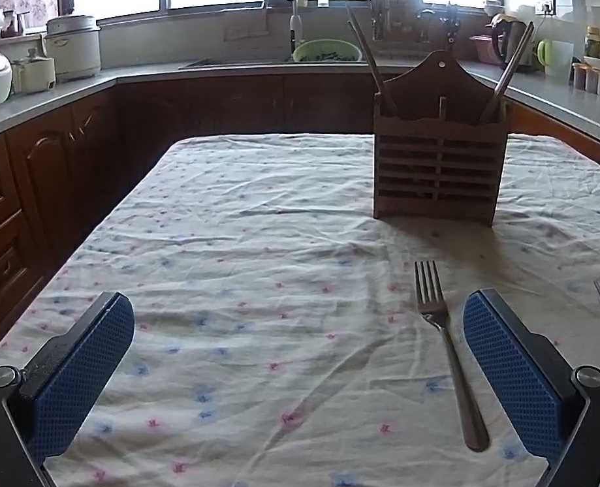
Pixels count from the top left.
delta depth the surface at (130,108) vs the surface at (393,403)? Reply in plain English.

Depth-wise, the surface at (130,108) exceeds the surface at (393,403) by 127.3 cm.

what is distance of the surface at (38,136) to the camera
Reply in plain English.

The surface at (38,136) is at a depth of 101.2 cm.

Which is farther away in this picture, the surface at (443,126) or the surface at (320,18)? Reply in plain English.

Comparing the surface at (320,18) and the surface at (443,126), the more distant object is the surface at (320,18).

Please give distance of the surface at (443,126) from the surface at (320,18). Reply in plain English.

The distance of the surface at (443,126) from the surface at (320,18) is about 170.5 cm.

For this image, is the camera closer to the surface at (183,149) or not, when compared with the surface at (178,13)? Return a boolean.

True

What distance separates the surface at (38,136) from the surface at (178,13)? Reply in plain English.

A string stretched from the surface at (38,136) to the surface at (178,13) would measure 133.6 cm.

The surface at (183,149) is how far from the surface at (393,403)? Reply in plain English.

The surface at (393,403) and the surface at (183,149) are 59.2 cm apart.

